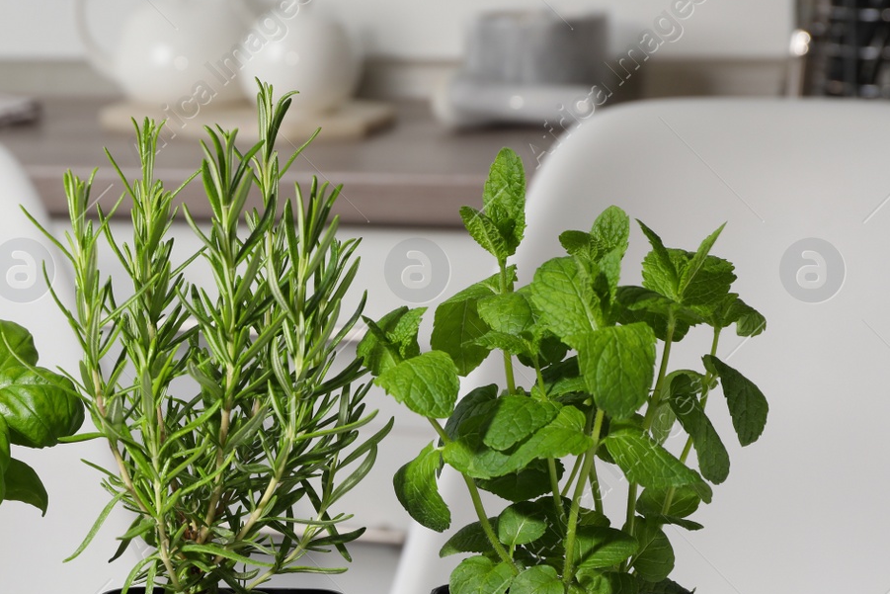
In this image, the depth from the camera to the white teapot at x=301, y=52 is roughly 2.28 metres.
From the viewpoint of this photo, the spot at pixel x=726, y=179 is 1.43 metres away.
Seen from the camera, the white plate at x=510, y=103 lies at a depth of 2.19 metres.
